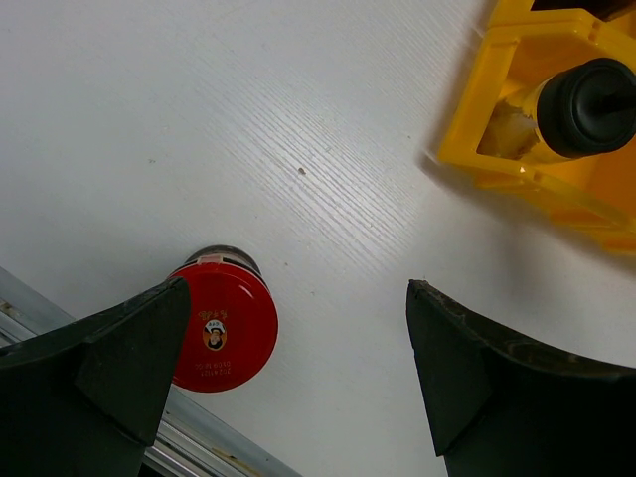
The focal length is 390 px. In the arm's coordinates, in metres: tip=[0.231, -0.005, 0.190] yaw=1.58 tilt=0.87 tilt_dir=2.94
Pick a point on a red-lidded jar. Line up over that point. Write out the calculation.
Red-lidded jar: at (233, 328)
Spot straight below the gripper: (254, 254)
Error right in the picture ~ -0.022 m
Error up in the picture ~ -0.027 m
Picture right, in the arm's axes = (cos(yaw), sin(yaw)) = (cos(1.58), sin(1.58)) = (-0.009, 1.000)
Picture up, in the arm's axes = (-sin(yaw), cos(yaw)) = (-1.000, -0.009)
Move = error right * picture right + error up * picture up = -0.022 * (-0.009, 1.000) + (-0.027) * (-1.000, -0.009) = (0.027, -0.022) m
Goal = tip + move = (0.231, -0.005) + (0.027, -0.022) = (0.258, -0.027) m
Length of the move = sqrt(0.027**2 + (-0.022)**2) = 0.035 m
Already lined up (within 0.02 m)? 0.035 >= 0.02, so no
